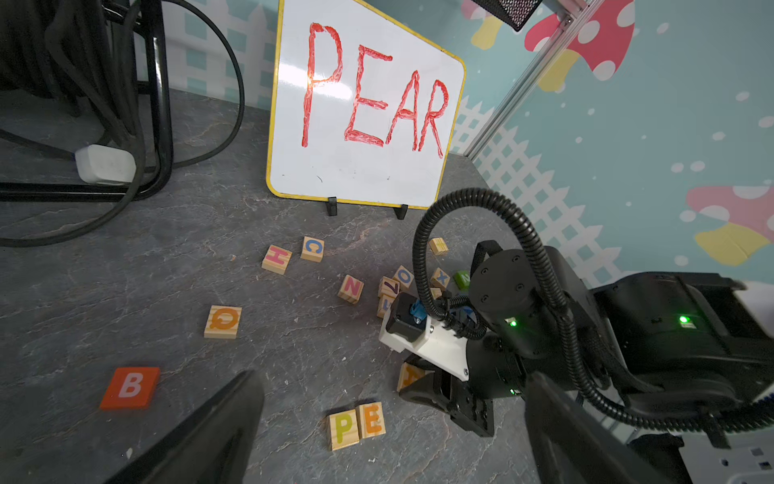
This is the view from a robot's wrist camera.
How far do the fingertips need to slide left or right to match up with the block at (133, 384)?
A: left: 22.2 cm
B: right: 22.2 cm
A
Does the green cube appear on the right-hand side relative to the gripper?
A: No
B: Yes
B
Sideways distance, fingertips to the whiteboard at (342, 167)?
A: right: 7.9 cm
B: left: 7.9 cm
B
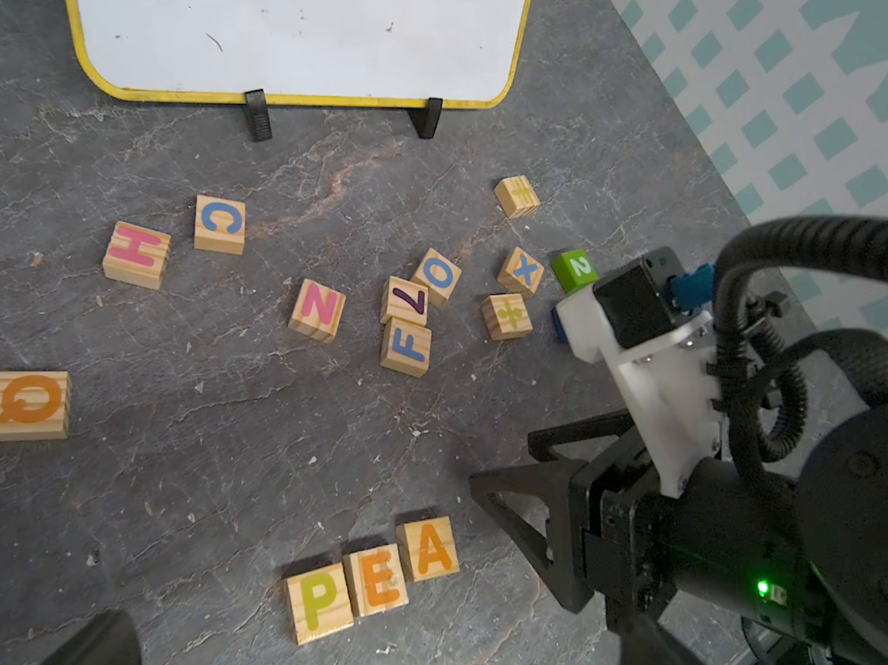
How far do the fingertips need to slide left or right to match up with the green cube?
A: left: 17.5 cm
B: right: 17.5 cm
B
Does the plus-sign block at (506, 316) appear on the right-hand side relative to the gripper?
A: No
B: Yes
B
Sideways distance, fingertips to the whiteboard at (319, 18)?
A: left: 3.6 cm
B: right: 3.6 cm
A
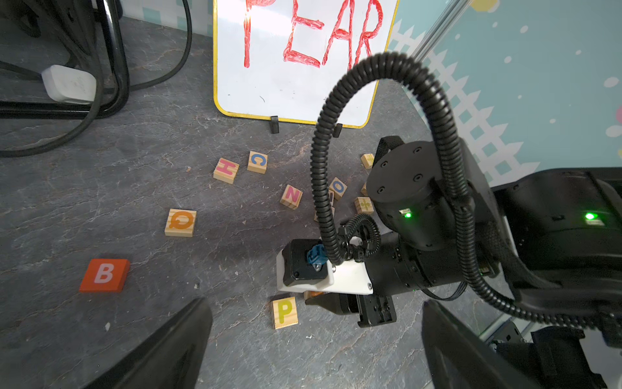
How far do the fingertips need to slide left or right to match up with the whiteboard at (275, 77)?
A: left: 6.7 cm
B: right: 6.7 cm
A
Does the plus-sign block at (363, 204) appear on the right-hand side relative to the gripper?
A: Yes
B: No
A
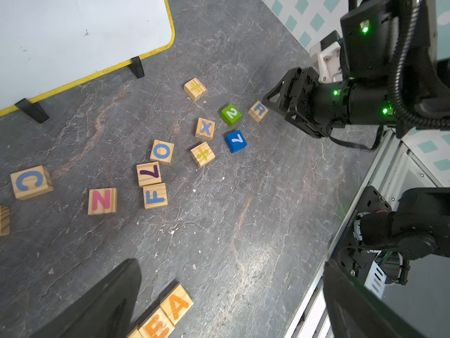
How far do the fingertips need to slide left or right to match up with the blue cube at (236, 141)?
Right: 1.2 cm
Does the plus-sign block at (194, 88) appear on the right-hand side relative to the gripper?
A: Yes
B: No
B
